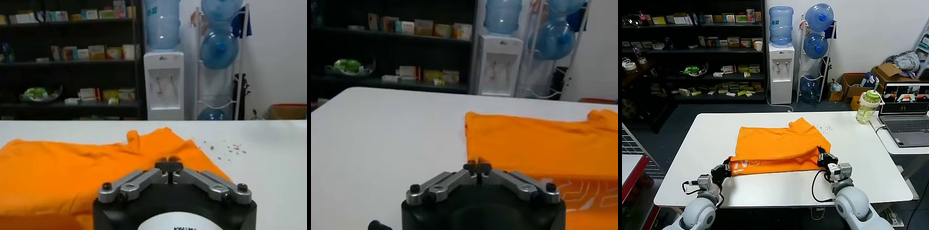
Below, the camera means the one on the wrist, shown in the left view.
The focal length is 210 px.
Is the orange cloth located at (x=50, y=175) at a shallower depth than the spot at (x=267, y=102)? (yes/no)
Yes.
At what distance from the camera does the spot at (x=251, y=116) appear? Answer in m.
~1.95 m.
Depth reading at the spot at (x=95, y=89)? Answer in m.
~1.95 m.
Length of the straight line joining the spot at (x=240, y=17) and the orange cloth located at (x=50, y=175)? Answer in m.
~1.52 m.
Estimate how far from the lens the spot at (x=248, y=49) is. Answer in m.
~1.77 m.
